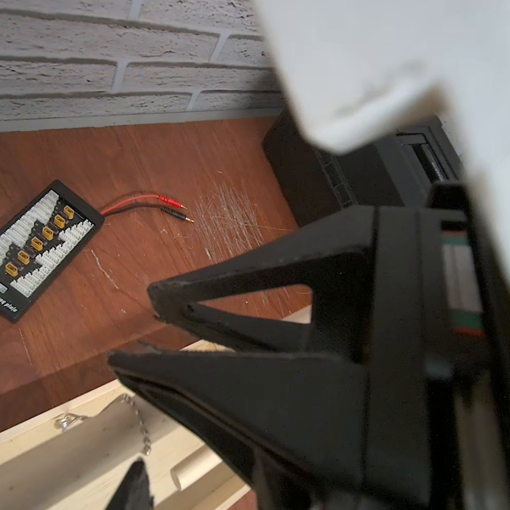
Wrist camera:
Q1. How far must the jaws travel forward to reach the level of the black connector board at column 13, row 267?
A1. 24.3 centimeters

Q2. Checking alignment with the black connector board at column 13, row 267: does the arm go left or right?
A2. left

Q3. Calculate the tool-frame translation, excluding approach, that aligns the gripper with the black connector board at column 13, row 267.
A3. left 19.1 centimeters / down 5.8 centimeters

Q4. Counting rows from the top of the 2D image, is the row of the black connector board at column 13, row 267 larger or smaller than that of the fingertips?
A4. smaller

